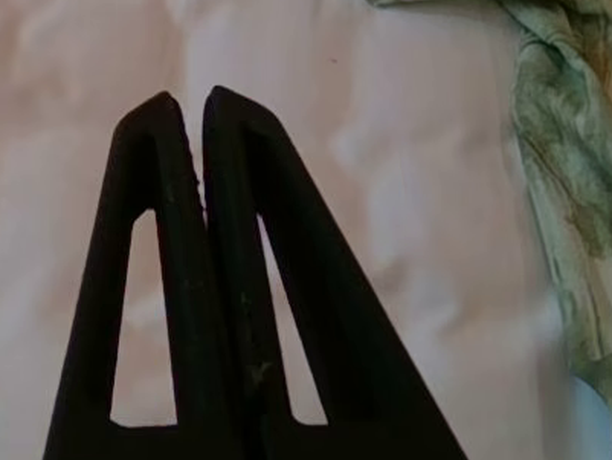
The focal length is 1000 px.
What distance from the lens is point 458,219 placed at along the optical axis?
35.5cm

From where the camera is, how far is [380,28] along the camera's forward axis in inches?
15.34

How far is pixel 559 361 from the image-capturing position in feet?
1.104

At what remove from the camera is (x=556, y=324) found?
1.123 ft

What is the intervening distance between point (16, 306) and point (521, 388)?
161mm

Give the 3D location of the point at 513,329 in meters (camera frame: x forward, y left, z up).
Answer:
(0.339, -0.064, -0.031)

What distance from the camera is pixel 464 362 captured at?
0.331 metres

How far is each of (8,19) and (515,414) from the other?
0.224 meters

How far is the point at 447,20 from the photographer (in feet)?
1.300

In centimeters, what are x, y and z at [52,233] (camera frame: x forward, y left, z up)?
(32.5, 8.6, -0.1)

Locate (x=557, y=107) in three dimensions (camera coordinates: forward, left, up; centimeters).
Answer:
(36.2, -8.4, 4.3)

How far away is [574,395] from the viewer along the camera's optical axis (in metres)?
0.333

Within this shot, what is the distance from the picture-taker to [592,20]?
40.1 centimetres

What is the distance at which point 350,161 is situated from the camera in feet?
1.181
